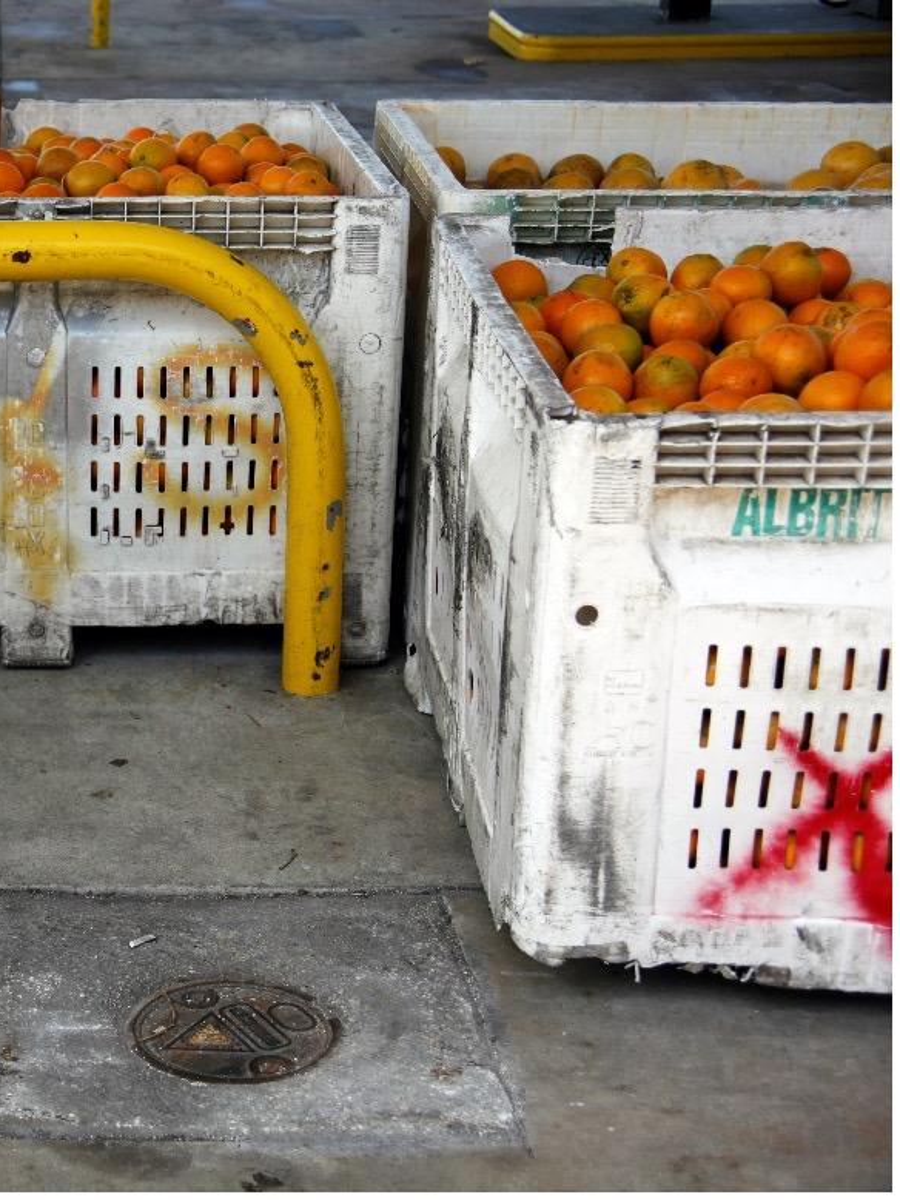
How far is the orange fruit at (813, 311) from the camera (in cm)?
400.0
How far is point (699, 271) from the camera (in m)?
4.215
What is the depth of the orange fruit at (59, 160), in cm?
501.2
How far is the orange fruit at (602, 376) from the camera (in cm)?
364.5
